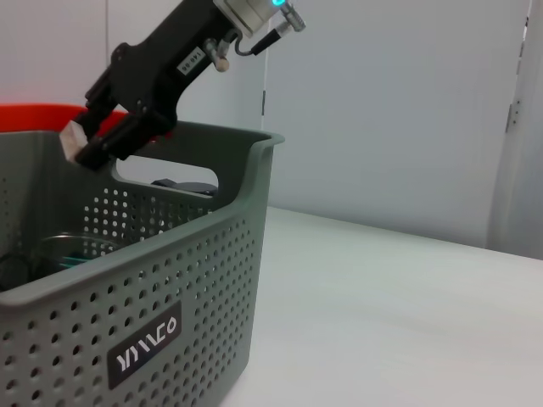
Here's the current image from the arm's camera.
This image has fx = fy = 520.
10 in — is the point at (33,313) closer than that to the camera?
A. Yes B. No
A. Yes
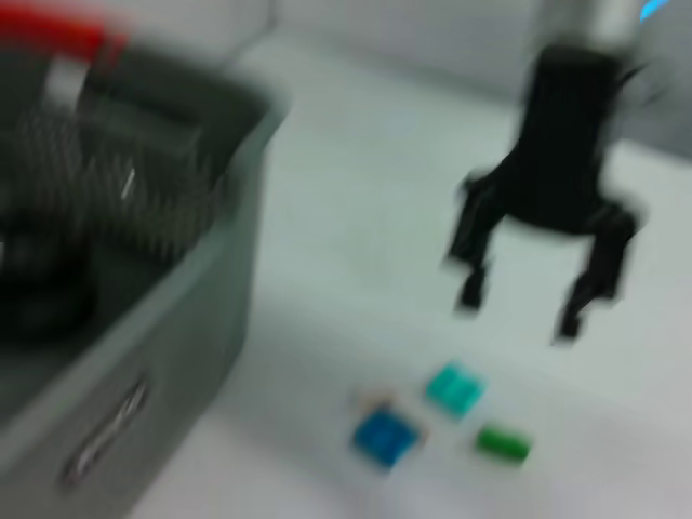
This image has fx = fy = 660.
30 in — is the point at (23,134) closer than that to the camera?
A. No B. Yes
B. Yes
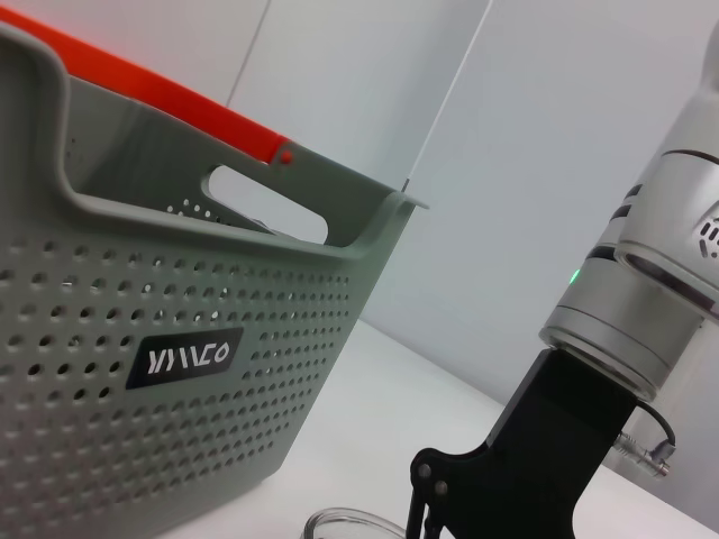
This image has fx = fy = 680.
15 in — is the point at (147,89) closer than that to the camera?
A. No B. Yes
A. No
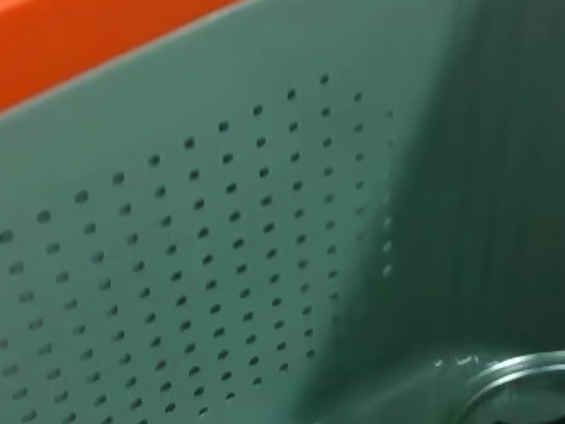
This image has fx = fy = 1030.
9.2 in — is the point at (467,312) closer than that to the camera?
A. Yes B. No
B. No
